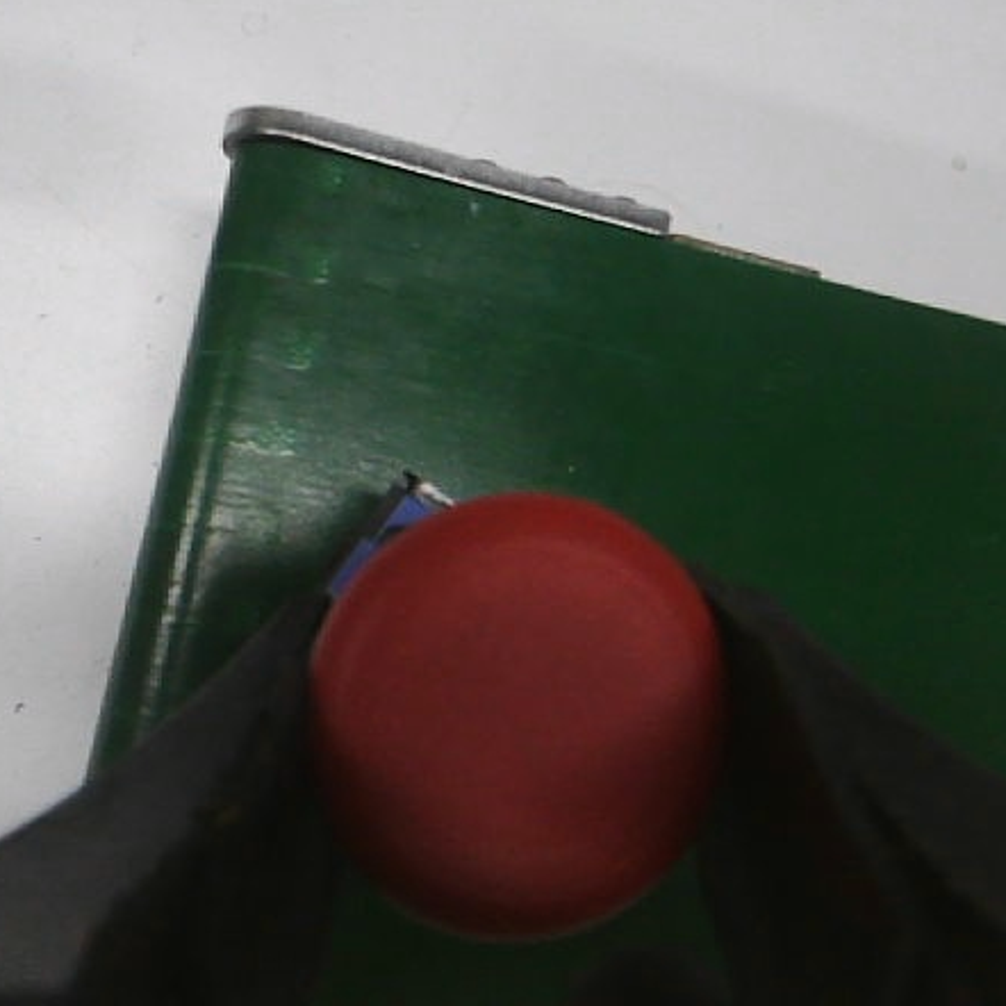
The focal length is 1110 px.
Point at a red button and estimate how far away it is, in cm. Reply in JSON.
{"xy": [517, 665], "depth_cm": 10.3}
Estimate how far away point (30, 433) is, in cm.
23.9
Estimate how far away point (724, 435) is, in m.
0.206
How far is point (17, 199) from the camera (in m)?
0.246
